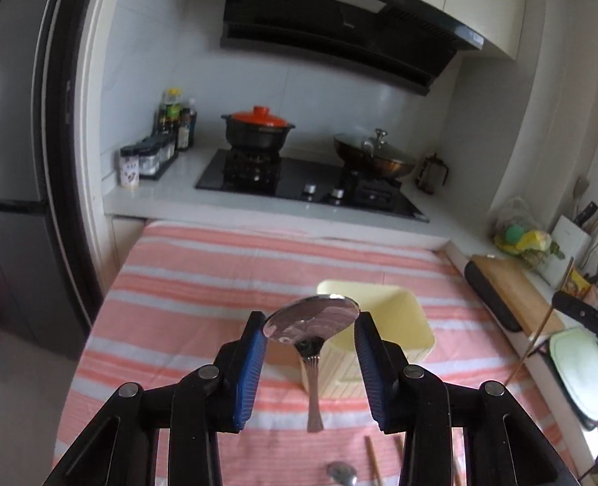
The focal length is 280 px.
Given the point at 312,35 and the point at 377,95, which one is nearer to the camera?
the point at 312,35

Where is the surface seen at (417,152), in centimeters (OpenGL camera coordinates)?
(58.3, 44.9, -122.9)

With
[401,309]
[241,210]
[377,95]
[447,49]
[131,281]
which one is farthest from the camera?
[377,95]

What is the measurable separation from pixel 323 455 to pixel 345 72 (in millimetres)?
1249

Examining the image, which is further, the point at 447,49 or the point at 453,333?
the point at 447,49

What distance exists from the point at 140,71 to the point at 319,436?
3.255ft

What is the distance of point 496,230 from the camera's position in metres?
0.866

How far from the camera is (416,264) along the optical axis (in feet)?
2.376

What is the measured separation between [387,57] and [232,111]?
2.205 ft

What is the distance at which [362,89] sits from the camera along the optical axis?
3.454 ft

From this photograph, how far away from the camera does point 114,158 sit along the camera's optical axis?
0.625 meters

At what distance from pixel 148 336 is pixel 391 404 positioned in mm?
421

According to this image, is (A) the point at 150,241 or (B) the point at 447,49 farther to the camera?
(B) the point at 447,49

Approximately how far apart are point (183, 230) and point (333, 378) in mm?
494

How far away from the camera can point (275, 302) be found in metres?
0.506

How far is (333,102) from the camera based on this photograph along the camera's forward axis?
107.9 centimetres

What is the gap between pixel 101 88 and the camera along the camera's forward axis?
1.446 feet

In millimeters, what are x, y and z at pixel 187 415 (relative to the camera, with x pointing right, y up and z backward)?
(-28, -42, -54)

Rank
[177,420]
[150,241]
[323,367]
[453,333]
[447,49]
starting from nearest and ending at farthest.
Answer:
[177,420]
[323,367]
[453,333]
[150,241]
[447,49]

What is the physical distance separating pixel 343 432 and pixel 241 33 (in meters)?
1.181

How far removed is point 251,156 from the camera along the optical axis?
34.27 inches

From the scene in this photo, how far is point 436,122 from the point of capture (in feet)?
3.774

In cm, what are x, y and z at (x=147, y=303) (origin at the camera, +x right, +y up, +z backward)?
(-26.8, -10.5, -42.6)
